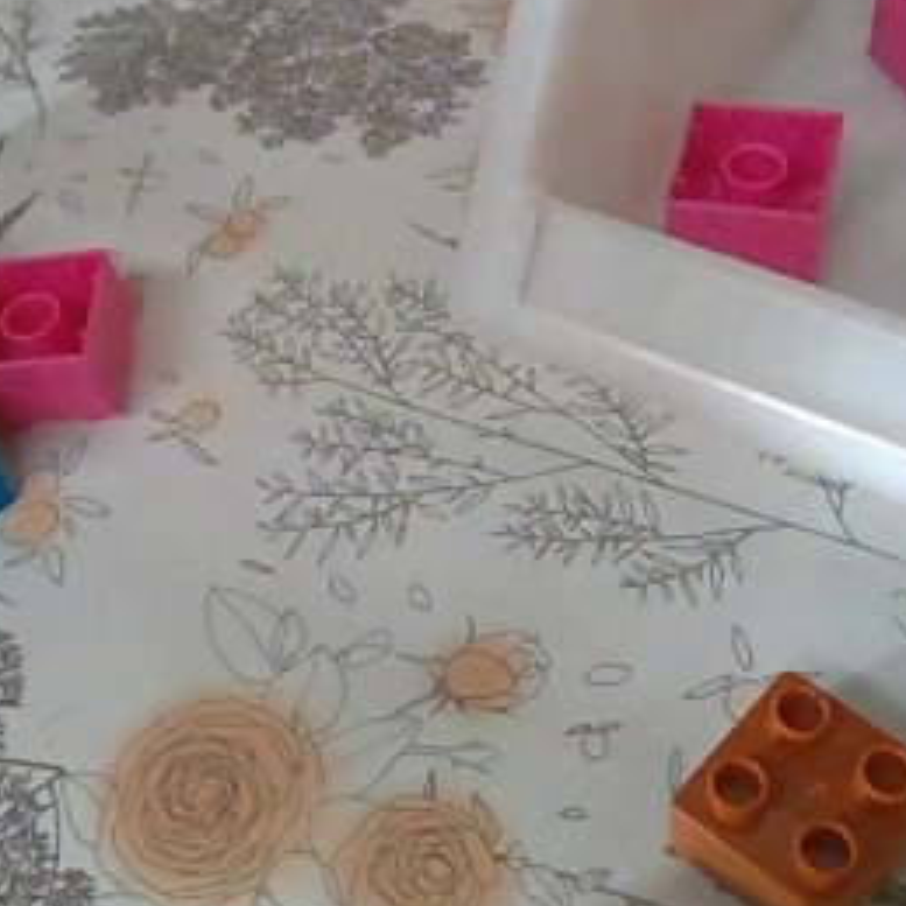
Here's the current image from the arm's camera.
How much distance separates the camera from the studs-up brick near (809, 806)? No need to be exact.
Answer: 21 cm
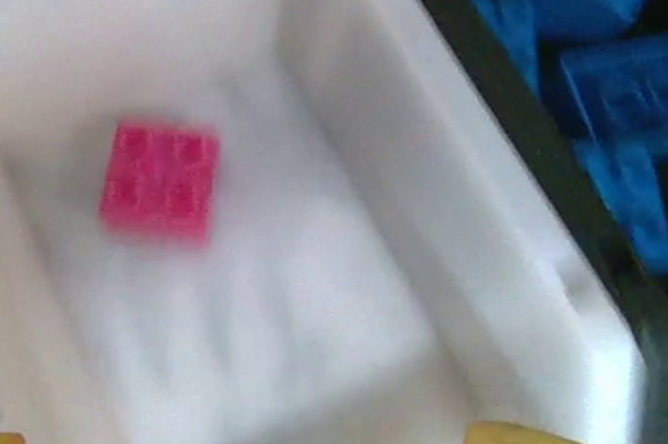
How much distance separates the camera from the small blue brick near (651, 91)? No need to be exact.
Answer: 23 cm
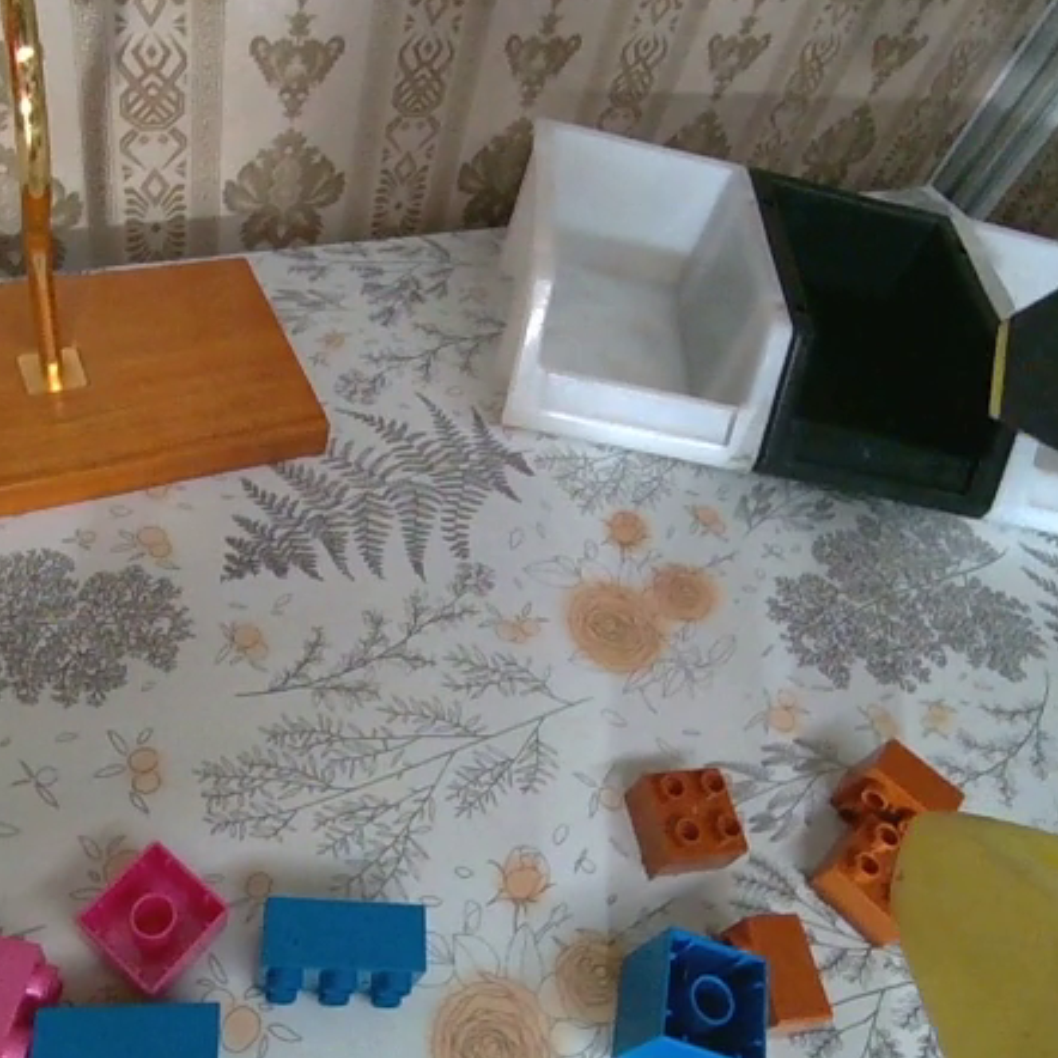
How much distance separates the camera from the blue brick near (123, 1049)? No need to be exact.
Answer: 24 cm
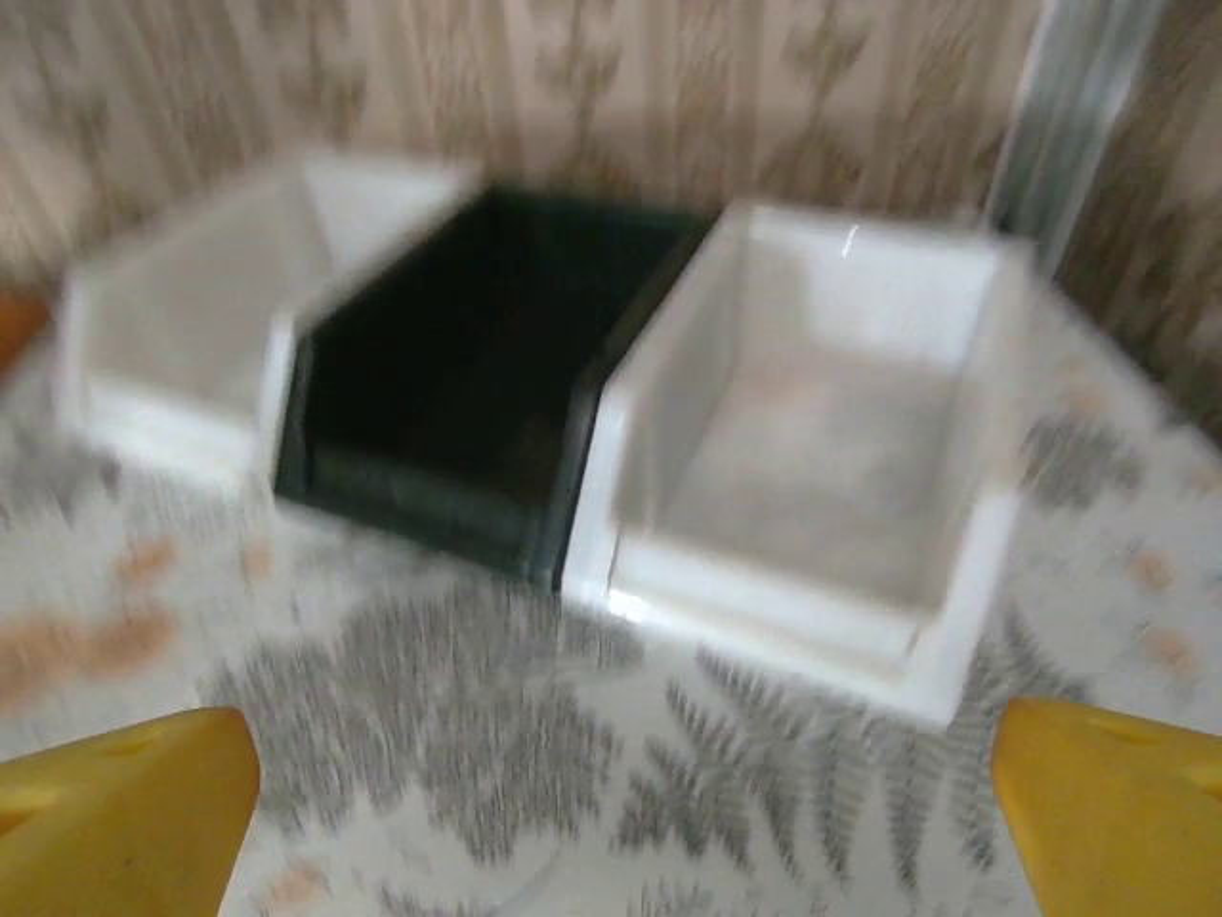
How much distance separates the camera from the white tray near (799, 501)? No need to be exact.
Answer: 30 cm
